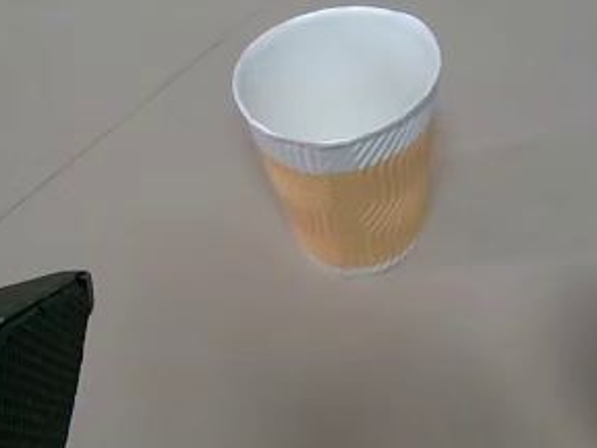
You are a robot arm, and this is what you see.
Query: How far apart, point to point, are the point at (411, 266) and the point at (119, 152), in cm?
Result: 15.8 cm
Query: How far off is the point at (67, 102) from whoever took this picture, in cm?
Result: 42.8 cm
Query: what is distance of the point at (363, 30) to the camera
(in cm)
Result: 30.4 cm
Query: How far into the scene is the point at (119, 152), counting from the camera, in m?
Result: 0.394 m
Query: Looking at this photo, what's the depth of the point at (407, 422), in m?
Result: 0.277 m
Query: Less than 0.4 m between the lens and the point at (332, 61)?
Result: yes
